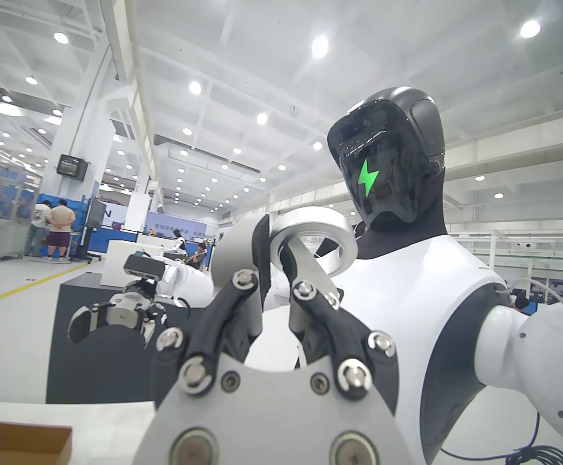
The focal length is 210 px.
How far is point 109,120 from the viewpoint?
5031 mm

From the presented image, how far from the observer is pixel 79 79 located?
4669 mm

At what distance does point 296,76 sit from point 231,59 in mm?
1454

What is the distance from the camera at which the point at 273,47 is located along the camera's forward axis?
403.6 cm

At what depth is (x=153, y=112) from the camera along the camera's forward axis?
6.142 meters

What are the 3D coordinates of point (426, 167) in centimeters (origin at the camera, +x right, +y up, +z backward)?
(23.3, 10.3, -31.3)

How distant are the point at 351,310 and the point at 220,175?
28.677 feet

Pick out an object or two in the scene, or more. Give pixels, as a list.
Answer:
- ring (340, 240)

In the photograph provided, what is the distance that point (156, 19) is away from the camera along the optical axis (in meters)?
3.739

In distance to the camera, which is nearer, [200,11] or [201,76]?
[200,11]

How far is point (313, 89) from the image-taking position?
4.756 meters

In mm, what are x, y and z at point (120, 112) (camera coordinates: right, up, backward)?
(-4048, 3237, -5261)

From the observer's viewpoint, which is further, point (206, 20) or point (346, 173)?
point (206, 20)

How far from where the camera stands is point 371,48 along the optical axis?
3.770 metres

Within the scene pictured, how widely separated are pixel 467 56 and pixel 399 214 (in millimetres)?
5660

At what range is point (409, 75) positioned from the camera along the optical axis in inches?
160.59

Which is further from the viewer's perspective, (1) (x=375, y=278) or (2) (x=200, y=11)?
(2) (x=200, y=11)

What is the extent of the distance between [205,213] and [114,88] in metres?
4.572
